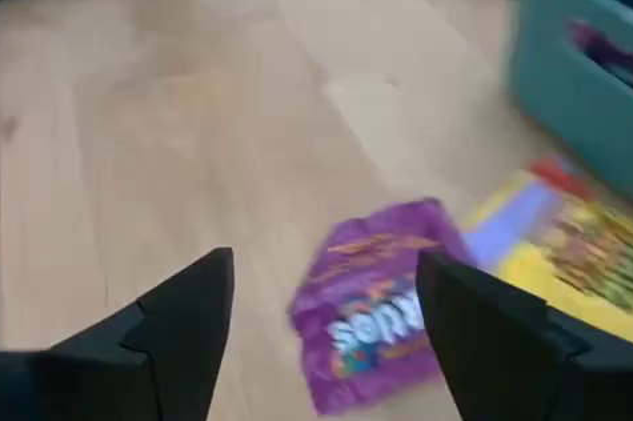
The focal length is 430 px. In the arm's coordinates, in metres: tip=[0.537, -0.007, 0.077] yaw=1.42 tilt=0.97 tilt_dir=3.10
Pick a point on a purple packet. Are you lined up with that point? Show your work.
Purple packet: at (377, 304)
Where the gripper would land if it went straight down: (343, 337)
Error right in the image ≈ 0.014 m
Error up in the image ≈ 0.012 m
Image right, in the arm's axes = (cos(yaw), sin(yaw)) = (cos(1.42), sin(1.42)) = (0.150, 0.989)
Image up, in the arm's axes = (-sin(yaw), cos(yaw)) = (-0.989, 0.150)
Move = error right × image right + error up × image up = 0.014 × (0.150, 0.989) + 0.012 × (-0.989, 0.150) = (-0.010, 0.016) m
New position = tip + move = (0.537, -0.007) + (-0.010, 0.016) = (0.527, 0.009) m
Distance to move = √((-0.010)² + 0.016²) = 0.019 m
Lined up (within 0.02 m)? 0.019 < 0.02, so yes
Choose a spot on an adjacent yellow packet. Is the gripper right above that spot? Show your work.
Adjacent yellow packet: at (585, 263)
Where the gripper would land if it went straight down: (343, 337)
Error right in the image ≈ 0.096 m
Error up in the image ≈ 0.024 m
Image right, in the arm's axes = (cos(yaw), sin(yaw)) = (cos(1.42), sin(1.42)) = (0.150, 0.989)
Image up, in the arm's axes = (-sin(yaw), cos(yaw)) = (-0.989, 0.150)
Move = error right × image right + error up × image up = 0.096 × (0.150, 0.989) + 0.024 × (-0.989, 0.150) = (-0.009, 0.099) m
New position = tip + move = (0.537, -0.007) + (-0.009, 0.099) = (0.528, 0.092) m
Distance to move = √((-0.009)² + 0.099²) = 0.099 m
Lined up (within 0.02 m)? 0.099 ≥ 0.02, so no
